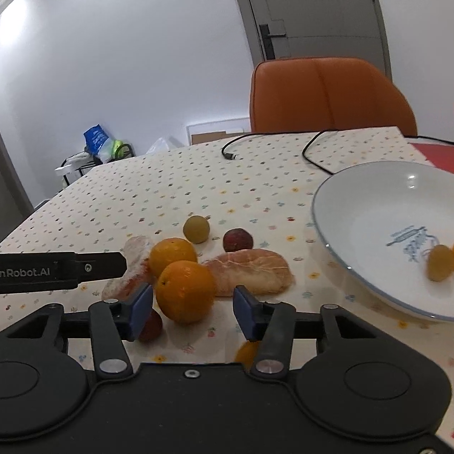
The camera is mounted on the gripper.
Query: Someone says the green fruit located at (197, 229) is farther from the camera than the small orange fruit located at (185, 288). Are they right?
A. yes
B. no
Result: A
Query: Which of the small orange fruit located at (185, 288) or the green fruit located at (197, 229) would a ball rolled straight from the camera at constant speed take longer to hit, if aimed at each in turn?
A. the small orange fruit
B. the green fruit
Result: B
